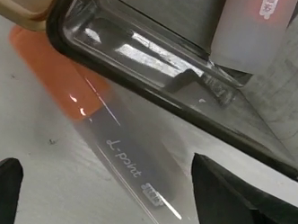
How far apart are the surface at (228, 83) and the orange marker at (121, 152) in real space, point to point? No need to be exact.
5 centimetres

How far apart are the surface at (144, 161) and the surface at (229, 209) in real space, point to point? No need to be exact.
6 centimetres

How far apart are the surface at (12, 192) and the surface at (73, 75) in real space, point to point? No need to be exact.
5 centimetres

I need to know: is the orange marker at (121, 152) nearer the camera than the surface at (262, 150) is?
No

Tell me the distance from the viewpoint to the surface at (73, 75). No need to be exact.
14 centimetres

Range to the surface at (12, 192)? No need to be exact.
13 centimetres

